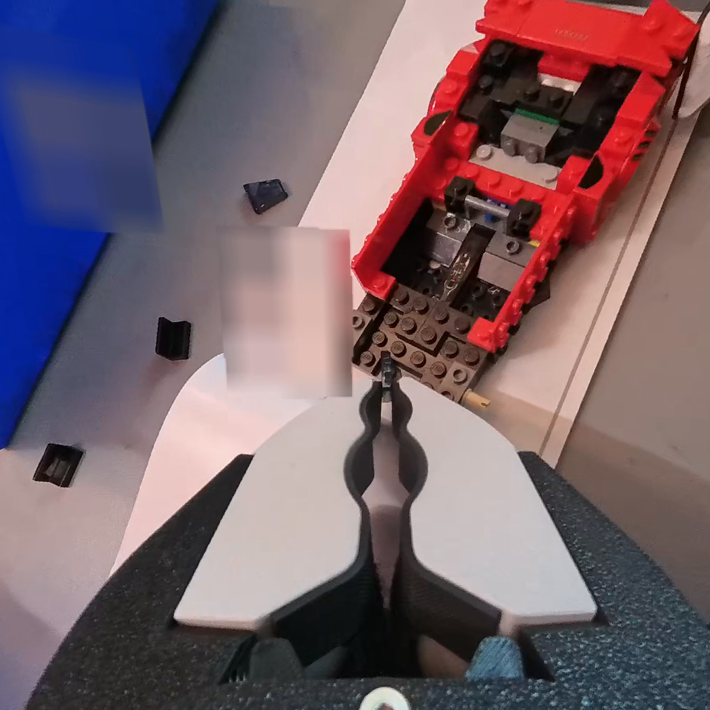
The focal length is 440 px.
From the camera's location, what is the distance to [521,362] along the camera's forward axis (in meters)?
0.146

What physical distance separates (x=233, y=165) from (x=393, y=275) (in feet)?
0.339

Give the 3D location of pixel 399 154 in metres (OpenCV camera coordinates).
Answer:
(0.019, -0.081, 0.192)

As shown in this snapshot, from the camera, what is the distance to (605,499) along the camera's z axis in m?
0.125

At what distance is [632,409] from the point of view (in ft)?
0.431

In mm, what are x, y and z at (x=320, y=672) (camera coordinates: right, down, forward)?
(-11, 98, 124)

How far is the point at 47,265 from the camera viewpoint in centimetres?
20.0

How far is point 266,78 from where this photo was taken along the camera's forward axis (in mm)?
229

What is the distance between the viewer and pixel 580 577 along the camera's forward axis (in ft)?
0.204

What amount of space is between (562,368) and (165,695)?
0.443 feet

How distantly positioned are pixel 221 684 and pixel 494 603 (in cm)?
3.9

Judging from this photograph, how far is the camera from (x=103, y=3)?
0.195m

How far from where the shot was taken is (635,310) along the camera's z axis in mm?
142

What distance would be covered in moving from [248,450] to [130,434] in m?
0.063

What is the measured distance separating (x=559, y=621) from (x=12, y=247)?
0.720 feet

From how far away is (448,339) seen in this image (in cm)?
14.6

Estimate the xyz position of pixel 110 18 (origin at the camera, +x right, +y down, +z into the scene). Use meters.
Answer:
(-0.094, -0.128, 0.198)

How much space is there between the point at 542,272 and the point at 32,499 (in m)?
0.220
